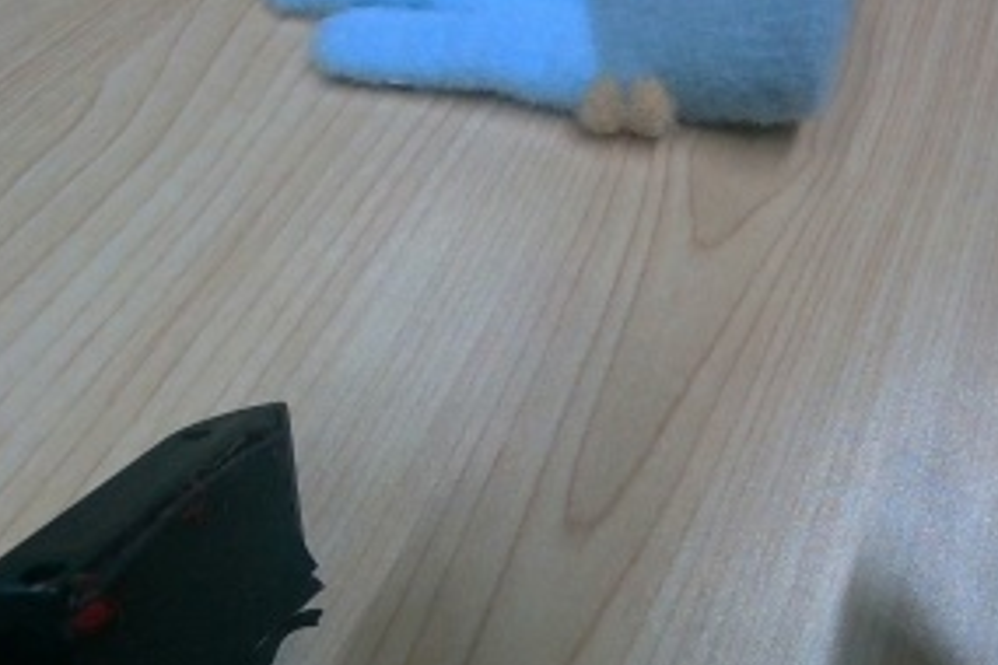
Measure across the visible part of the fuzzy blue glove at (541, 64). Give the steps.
Actual size ≈ 10.4 cm
Endpoints: (316, 64), (835, 64)
Size in pixels = 835 - 316 = 519 px
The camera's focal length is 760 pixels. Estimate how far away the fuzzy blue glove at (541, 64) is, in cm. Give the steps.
Depth = focal length × actual size / size in pixels = 760 × 10.4 / 519 = 15.2 cm
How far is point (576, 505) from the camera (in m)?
0.12
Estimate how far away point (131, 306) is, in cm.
13.2
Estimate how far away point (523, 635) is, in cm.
10.6
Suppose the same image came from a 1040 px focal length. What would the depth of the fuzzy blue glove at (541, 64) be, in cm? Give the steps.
Depth = focal length × actual size / size in pixels = 1040 × 10.4 / 519 = 20.8 cm
